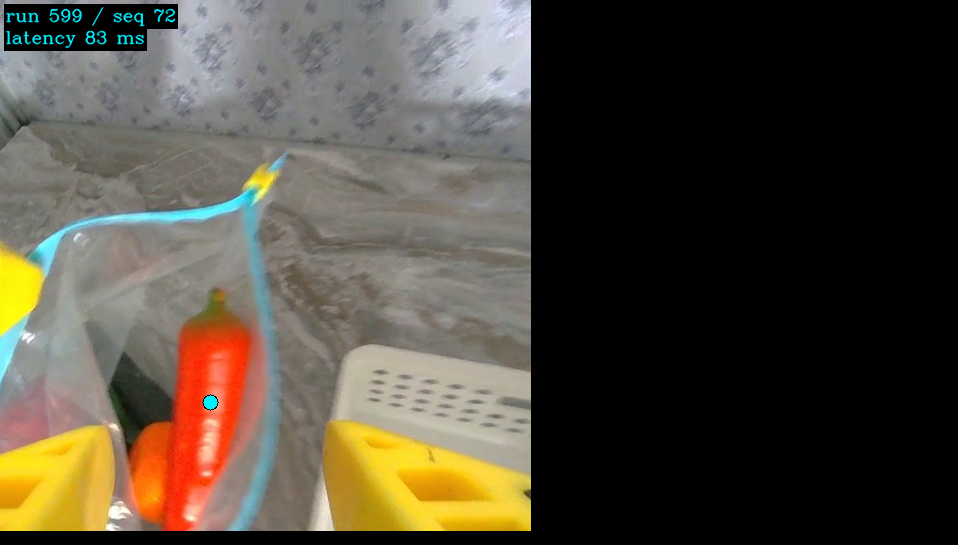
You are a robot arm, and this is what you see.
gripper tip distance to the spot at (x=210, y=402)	146 millimetres.
